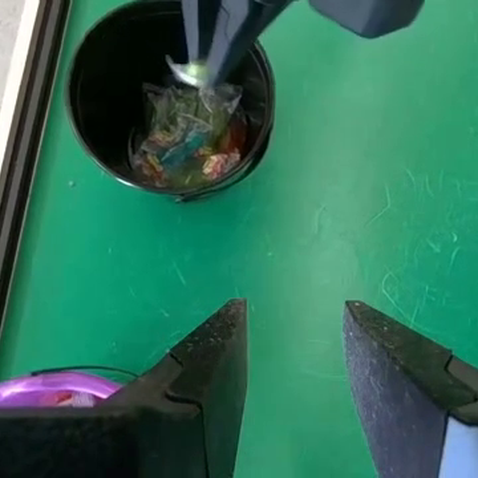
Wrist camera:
Q1. teleop check: sideways distance from claw to the black bowl near x=129, y=41? Use mm.
A1. Left 112 millimeters

Q2. Looking down the gripper's axis, how far ahead of the tips is the black bowl near x=129, y=41? Use mm.
A2. 269 millimeters

Q3. Determine whether the purple bowl near x=59, y=389 is positioned to the right of the gripper in the frame. Return a boolean.
A3. False

Q4. Is the purple bowl near x=59, y=389 still farther away than 200 millimeters along the line the tool tip is pointing? Return a boolean.
A4. False

